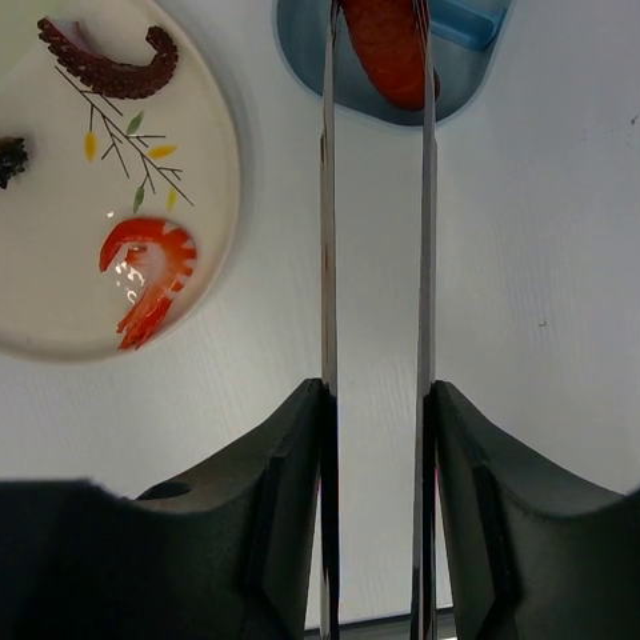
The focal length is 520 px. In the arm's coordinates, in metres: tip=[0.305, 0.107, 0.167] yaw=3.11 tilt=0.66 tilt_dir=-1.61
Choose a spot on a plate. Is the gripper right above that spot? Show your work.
Plate: pixel (34, 296)
Going straight down, the gripper lands at: (380, 302)
Error right in the picture ≈ -0.193 m
Error up in the picture ≈ 0.008 m
Picture right, in the arm's axes = (cos(yaw), sin(yaw)) = (cos(3.11), sin(3.11)) = (-1.000, 0.032)
Picture up, in the arm's axes = (-sin(yaw), cos(yaw)) = (-0.032, -1.000)
Move = error right × picture right + error up × picture up = -0.193 × (-1.000, 0.032) + 0.008 × (-0.032, -1.000) = (0.193, -0.014) m
Target = tip + move = (0.305, 0.107) + (0.193, -0.014) = (0.498, 0.093) m
Length of the move = √(0.193² + (-0.014)²) = 0.194 m
Lined up (within 0.02 m)? 0.194 ≥ 0.02, so no
